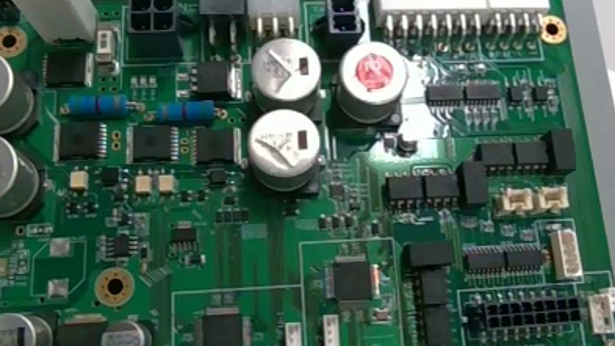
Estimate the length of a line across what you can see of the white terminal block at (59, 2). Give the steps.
Real span ≈ 1.9 cm
Edge pixels: (14, 2), (91, 2)
Span in pixels = 91 − 14 = 77 px
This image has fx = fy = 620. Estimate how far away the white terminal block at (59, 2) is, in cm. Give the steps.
Distance from the camera = focal length × real span ÷ span in pixels = 620 × 1.9 ÷ 77 = 15.3 cm
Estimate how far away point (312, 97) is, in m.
0.159
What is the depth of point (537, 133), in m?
0.175
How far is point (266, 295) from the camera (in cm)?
15.6
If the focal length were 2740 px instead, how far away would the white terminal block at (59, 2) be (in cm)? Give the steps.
Distance from the camera = focal length × real span ÷ span in pixels = 2740 × 1.9 ÷ 77 = 67.6 cm
